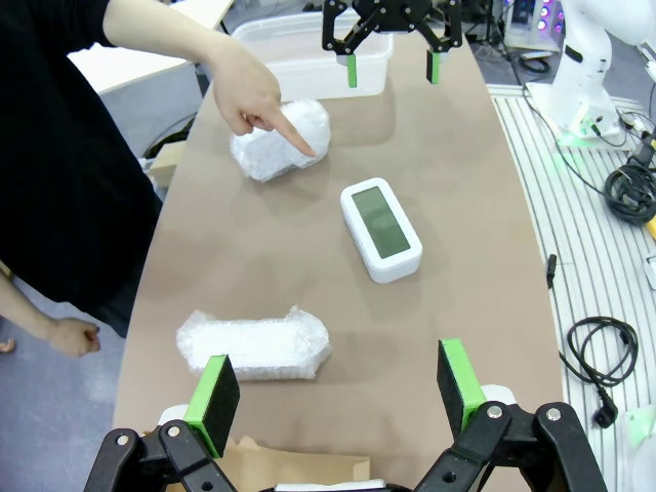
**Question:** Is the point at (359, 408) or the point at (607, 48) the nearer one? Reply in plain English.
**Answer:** I'd say the point at (359, 408).

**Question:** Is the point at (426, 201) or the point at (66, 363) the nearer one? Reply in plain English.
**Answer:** I'd say the point at (426, 201).

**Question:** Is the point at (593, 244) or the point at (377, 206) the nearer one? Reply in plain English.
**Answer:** I'd say the point at (377, 206).

